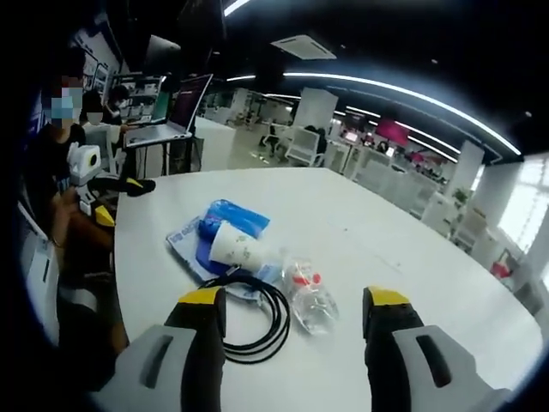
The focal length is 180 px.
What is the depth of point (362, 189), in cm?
102.9
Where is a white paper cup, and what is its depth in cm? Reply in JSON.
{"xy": [233, 246], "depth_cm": 26.7}
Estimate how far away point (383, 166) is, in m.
1.223
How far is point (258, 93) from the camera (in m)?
4.764
